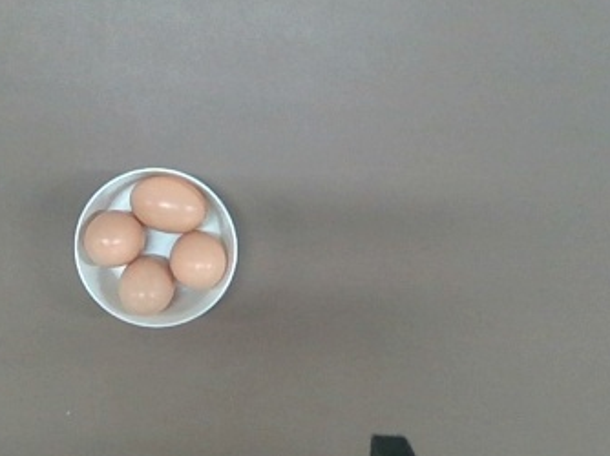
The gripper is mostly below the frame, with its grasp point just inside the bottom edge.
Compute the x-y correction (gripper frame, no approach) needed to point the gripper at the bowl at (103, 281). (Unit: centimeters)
You'd move 7.0 centimeters to the left and 4.9 centimeters down.
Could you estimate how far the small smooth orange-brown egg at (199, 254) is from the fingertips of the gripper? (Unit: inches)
approx 13.9 inches
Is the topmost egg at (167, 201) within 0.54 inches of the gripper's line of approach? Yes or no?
No.
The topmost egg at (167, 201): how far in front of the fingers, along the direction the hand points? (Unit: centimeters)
35.4 centimeters along the approach axis.
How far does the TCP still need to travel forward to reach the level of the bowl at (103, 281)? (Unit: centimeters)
36.7 centimeters ahead.
